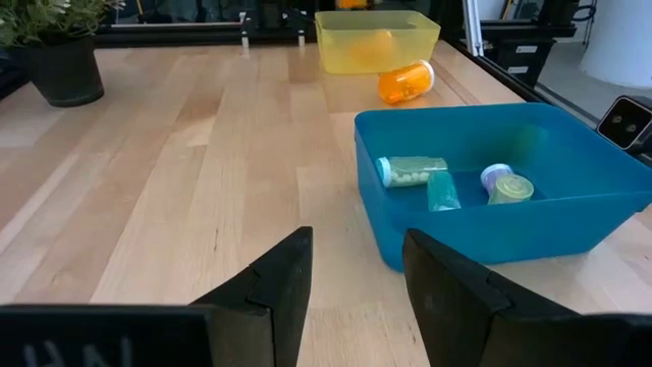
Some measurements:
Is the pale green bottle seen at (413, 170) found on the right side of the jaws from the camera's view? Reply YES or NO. YES.
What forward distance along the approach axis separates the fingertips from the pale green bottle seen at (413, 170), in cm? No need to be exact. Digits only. 18
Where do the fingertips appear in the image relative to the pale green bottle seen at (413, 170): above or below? Below.
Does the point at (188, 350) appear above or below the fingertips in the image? Below.
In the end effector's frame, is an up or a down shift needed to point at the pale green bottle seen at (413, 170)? down
